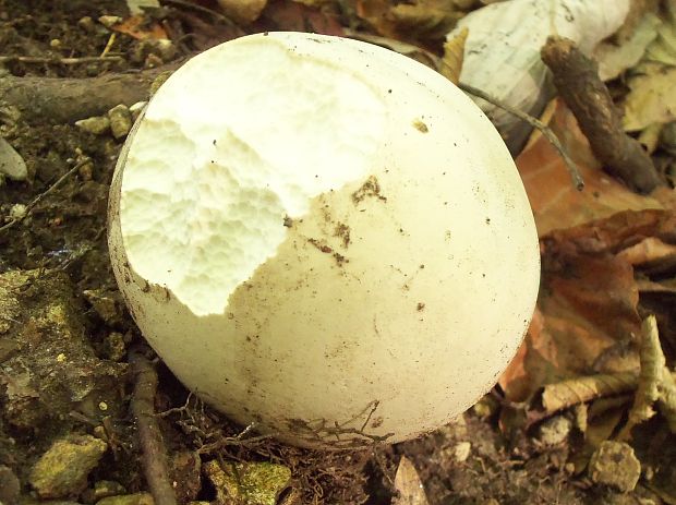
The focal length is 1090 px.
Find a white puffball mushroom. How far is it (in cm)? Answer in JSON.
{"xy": [325, 239], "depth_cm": 37.8}
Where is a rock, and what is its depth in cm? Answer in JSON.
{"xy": [67, 466], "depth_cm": 40.9}
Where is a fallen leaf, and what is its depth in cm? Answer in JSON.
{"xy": [559, 184], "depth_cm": 58.8}
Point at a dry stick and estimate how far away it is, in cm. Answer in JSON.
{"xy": [598, 115], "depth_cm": 57.4}
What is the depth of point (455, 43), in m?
0.568
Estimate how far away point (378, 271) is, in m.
0.381
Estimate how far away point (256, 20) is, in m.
0.598
